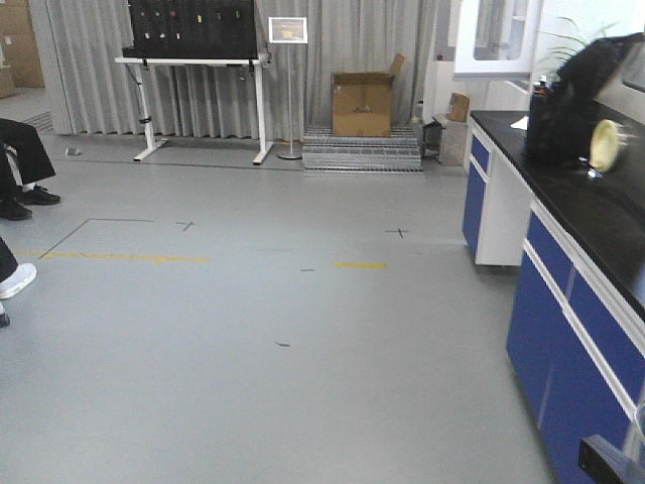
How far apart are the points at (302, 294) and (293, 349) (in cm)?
41.1
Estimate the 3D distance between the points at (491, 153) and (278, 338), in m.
1.244
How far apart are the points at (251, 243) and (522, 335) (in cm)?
173.1
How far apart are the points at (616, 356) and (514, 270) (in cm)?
74.0
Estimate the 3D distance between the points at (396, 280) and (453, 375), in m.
0.707
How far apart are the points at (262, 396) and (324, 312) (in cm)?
56.8
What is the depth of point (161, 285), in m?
2.490
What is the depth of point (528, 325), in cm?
161.7
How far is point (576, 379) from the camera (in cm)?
125.1
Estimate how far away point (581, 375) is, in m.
1.238
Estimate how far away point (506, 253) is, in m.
2.544
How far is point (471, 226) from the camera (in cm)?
248.1
